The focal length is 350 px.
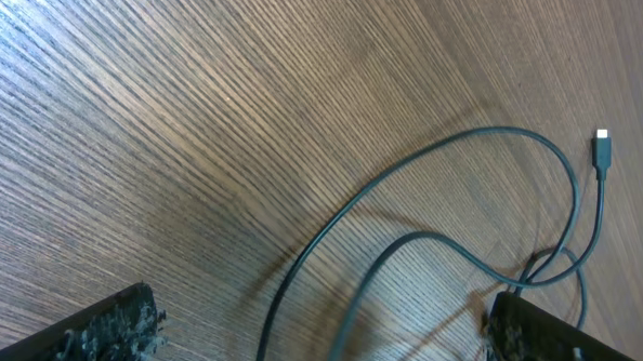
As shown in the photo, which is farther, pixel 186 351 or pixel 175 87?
pixel 186 351

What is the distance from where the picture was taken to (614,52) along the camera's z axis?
0.269m

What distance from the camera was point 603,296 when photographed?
0.347m

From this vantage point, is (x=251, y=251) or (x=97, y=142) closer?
(x=97, y=142)

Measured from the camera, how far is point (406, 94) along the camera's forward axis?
179mm

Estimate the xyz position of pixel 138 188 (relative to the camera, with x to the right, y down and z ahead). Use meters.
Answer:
(-0.067, 0.003, 0.129)

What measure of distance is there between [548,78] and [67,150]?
0.893ft

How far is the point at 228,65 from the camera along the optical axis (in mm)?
136

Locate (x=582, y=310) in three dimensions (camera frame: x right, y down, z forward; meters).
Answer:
(0.251, 0.125, 0.328)

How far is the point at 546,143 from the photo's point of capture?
0.244 metres

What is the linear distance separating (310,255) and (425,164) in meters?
0.082

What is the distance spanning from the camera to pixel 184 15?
12.5 centimetres

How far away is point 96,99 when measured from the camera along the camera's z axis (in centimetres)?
11.8

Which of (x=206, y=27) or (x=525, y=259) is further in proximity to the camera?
(x=525, y=259)

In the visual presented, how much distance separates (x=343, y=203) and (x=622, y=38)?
0.276m

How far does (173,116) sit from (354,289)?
12.3cm

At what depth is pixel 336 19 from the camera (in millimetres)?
153

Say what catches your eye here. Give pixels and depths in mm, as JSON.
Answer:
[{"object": "white-tipped plug", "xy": [602, 149], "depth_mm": 278}]
